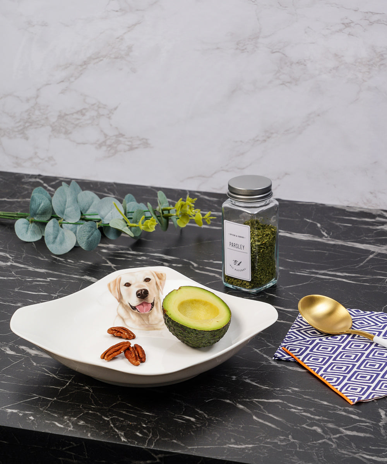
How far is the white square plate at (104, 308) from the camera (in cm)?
95.6
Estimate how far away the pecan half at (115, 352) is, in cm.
93.7
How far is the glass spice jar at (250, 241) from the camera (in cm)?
104.5
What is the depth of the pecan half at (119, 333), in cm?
97.5
